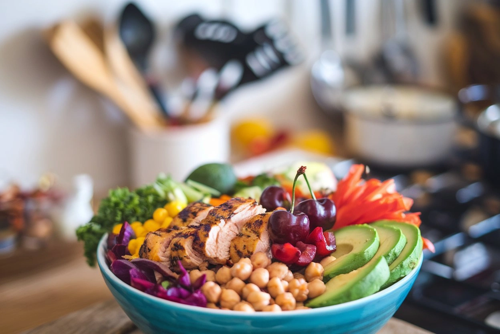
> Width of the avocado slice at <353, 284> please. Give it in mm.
33
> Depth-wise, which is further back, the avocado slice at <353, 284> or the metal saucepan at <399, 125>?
metal saucepan
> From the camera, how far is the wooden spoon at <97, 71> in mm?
927
